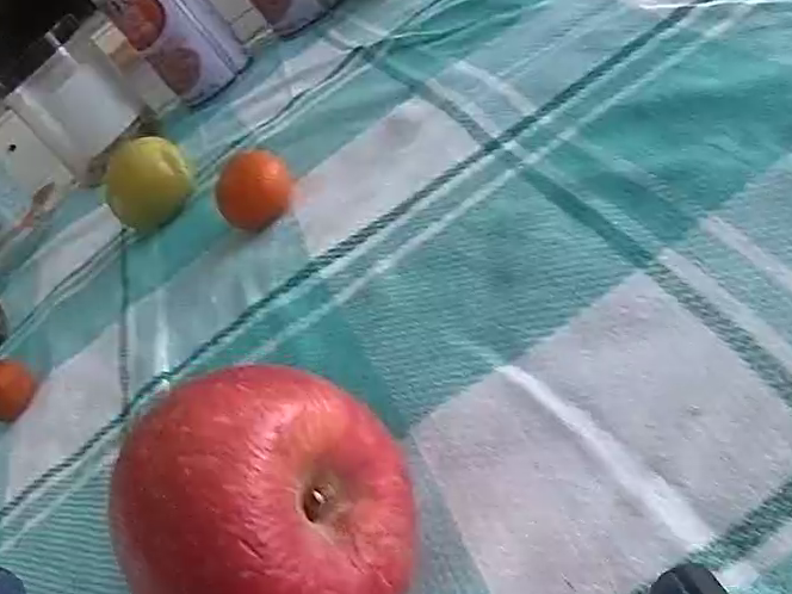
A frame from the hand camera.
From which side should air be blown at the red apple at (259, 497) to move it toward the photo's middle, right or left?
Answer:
Left
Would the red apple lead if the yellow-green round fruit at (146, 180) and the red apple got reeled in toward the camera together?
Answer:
Yes
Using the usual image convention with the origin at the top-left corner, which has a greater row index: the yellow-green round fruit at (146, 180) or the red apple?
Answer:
The red apple
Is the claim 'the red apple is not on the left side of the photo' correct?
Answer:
No
